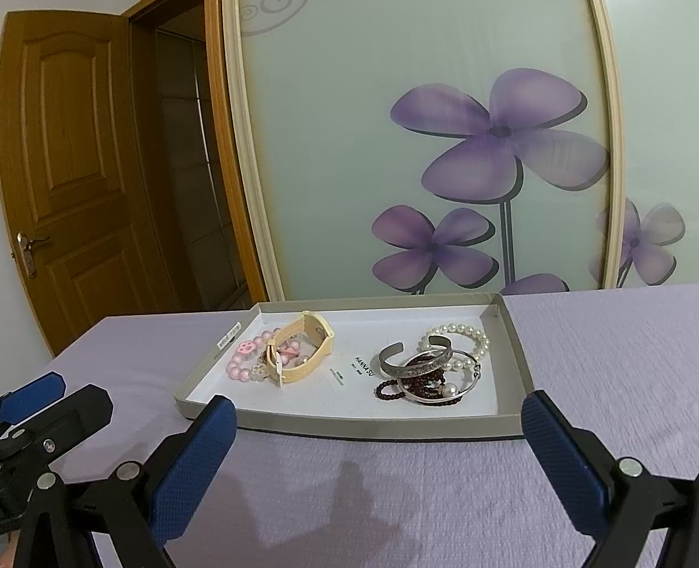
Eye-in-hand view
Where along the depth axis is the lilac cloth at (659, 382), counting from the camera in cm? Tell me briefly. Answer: Roughly 19.9 cm.
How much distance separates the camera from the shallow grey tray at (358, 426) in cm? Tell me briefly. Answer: Around 22.3 cm.
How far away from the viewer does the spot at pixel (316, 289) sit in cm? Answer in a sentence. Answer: The spot at pixel (316, 289) sits about 82.9 cm away.
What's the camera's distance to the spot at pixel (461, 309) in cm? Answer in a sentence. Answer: The camera is 36.7 cm from the spot at pixel (461, 309).
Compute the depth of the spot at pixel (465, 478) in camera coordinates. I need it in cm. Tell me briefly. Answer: Looks like 18.4 cm.
